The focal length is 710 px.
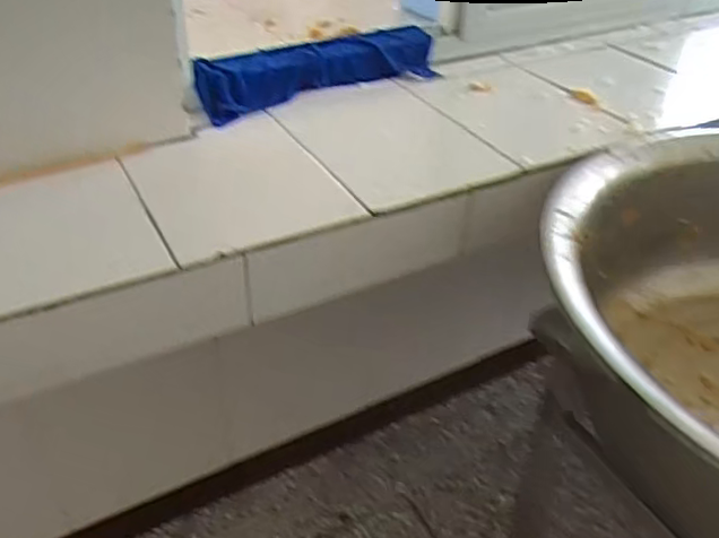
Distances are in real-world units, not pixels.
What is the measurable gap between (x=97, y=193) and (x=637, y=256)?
81.2 cm

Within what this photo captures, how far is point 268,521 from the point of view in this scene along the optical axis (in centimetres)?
155.9

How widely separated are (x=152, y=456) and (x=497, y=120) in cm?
97.7

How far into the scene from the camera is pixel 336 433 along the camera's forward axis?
169.2 cm

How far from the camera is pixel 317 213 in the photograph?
1.199m

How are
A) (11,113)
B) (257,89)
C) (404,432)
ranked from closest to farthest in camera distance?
(11,113) → (257,89) → (404,432)

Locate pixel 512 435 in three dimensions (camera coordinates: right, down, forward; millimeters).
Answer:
(380, 413, 1757)

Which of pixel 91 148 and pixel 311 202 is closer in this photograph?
pixel 91 148

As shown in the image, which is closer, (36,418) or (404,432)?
(36,418)

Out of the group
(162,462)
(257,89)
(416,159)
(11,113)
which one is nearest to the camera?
(11,113)

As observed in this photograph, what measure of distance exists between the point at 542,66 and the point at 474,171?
302 mm

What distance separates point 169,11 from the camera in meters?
0.995

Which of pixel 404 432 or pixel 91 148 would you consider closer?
pixel 91 148

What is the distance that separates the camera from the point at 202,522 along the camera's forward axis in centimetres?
155.6

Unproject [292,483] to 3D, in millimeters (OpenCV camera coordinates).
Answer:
(-154, 491, 1624)

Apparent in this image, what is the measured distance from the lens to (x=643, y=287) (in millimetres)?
1130

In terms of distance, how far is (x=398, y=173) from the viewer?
52.08 inches

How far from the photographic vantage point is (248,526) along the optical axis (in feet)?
5.097

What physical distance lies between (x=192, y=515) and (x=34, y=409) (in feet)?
1.426

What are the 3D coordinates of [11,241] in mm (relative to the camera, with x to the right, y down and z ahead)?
(-440, -35, 897)

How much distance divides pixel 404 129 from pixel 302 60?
0.741ft

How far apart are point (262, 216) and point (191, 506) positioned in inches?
29.86

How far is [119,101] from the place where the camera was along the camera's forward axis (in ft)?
3.399
